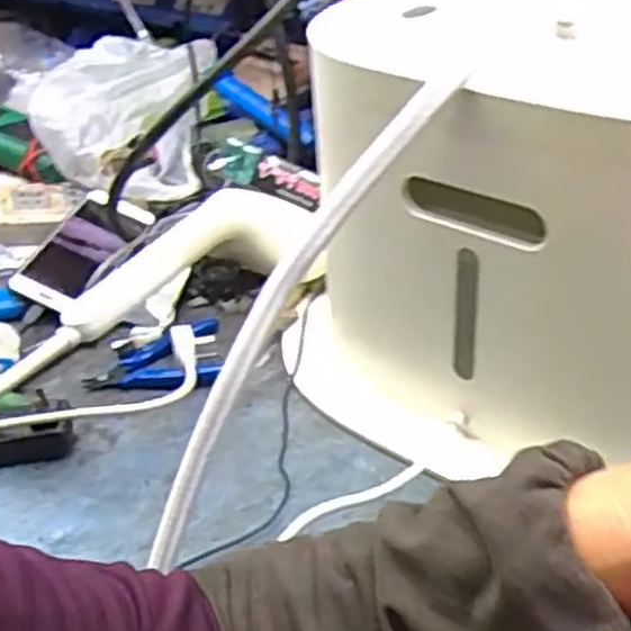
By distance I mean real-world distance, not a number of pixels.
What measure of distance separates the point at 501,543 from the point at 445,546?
0.03 metres

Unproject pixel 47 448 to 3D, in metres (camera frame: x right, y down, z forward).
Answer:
(-0.197, 0.098, 0.639)

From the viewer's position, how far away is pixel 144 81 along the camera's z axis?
0.98m

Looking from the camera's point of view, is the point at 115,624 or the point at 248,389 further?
the point at 248,389

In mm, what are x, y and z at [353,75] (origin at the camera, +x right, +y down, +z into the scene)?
(23, -146, 538)

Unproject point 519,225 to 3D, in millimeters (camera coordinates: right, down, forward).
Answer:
(119, -53, 518)

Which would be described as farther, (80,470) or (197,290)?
(197,290)

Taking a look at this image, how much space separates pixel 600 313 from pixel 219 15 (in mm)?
709

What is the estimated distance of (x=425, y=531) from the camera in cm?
35.4

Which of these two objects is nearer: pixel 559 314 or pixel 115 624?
pixel 115 624

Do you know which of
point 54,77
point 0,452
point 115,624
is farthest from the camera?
point 54,77

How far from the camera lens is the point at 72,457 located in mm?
645

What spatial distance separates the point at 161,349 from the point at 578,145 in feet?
1.35

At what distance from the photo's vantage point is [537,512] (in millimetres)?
313

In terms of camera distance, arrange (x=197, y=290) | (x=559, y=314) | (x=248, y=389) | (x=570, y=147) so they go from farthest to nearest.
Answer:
1. (x=197, y=290)
2. (x=248, y=389)
3. (x=559, y=314)
4. (x=570, y=147)

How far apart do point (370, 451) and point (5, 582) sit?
1.152 feet

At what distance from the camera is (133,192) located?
90.2 centimetres

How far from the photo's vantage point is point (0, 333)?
0.75 meters

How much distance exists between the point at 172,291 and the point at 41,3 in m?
0.68

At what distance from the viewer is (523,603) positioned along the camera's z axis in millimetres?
304

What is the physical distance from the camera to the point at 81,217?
2.909ft

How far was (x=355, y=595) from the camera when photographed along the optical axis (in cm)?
36.4

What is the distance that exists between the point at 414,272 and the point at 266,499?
0.19 meters
